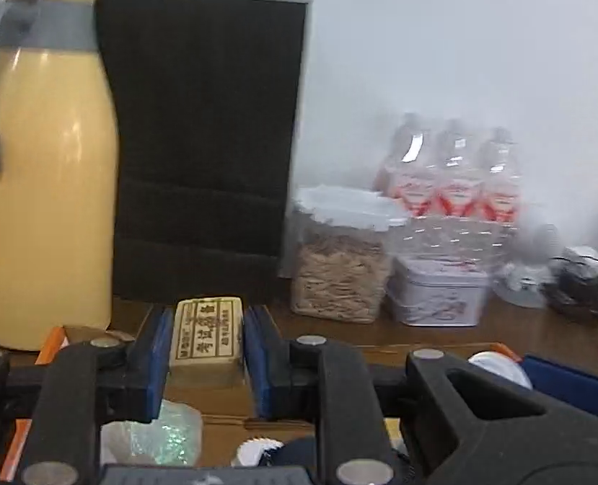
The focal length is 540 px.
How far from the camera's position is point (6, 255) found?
38.3 centimetres

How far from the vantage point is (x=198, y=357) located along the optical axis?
13.4cm

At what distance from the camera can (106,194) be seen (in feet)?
1.42

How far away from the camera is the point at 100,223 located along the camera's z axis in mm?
432

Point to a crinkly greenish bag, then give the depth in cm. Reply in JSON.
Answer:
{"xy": [166, 435], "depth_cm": 27.4}

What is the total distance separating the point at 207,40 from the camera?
0.50m

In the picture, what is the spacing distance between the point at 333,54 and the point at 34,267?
16.79 inches

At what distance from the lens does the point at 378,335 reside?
0.57 metres

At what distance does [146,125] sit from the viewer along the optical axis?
20.50 inches

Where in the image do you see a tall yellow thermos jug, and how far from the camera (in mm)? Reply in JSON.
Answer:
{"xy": [40, 181], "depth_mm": 376}

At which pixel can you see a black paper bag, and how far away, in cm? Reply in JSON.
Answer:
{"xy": [213, 144], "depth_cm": 53.1}

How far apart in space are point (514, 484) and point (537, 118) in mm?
734

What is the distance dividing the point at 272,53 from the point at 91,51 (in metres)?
0.18

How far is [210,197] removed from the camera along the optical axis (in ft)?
1.79

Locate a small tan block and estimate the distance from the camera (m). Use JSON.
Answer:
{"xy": [205, 341], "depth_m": 0.138}

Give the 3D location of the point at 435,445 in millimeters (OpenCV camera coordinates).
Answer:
(23, 33, 82)

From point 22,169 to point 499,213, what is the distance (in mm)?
557

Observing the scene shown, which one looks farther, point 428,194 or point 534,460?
point 428,194

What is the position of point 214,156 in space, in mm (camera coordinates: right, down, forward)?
(-85, -86, 534)

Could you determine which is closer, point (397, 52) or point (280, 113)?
point (280, 113)

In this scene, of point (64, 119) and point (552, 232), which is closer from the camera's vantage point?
point (64, 119)
